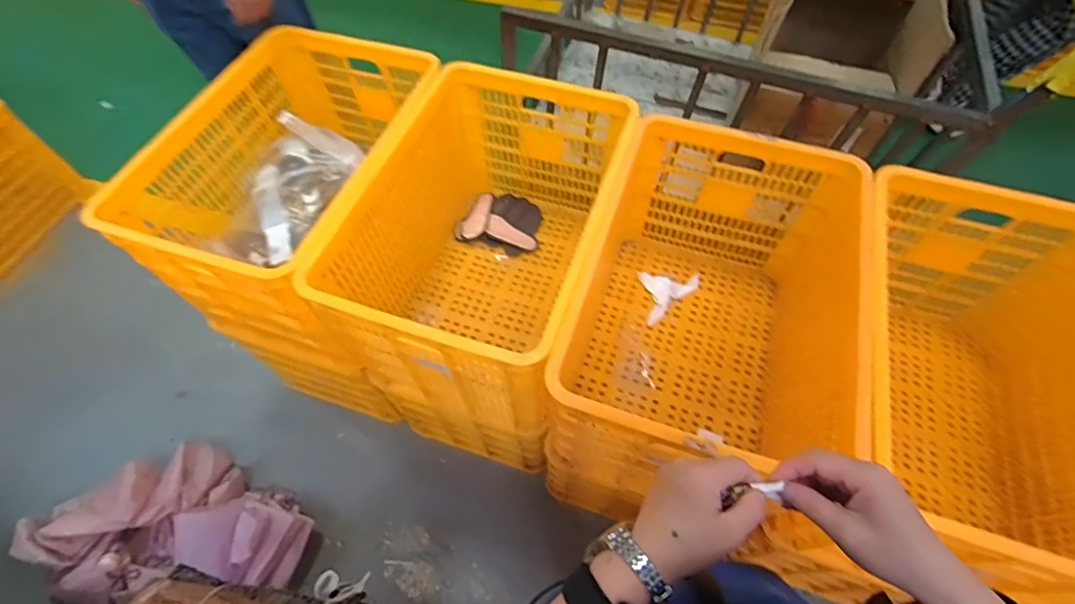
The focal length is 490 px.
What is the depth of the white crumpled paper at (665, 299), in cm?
114.4
